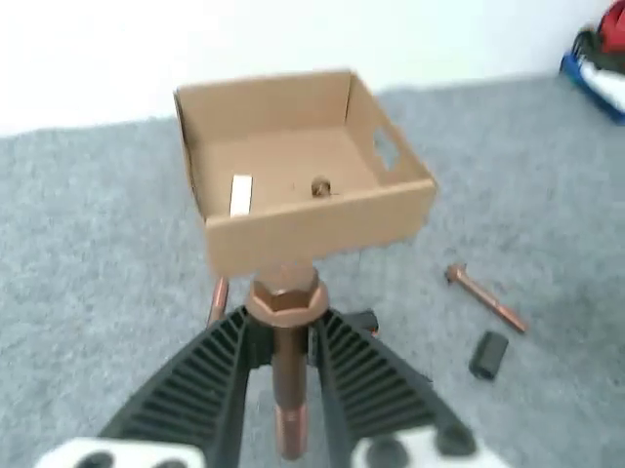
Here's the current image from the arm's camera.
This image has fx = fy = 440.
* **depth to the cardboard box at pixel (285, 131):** 49.6 cm
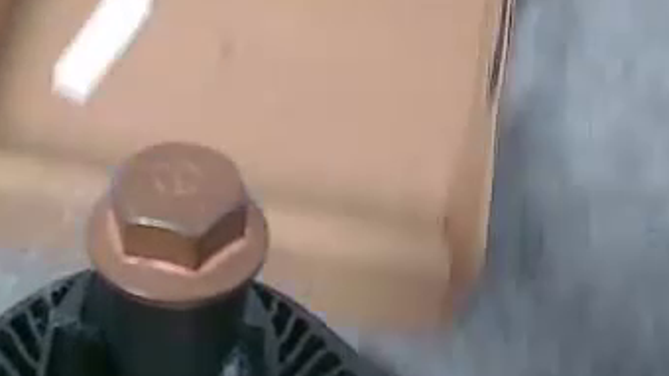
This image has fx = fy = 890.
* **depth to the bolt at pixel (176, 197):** 10.6 cm
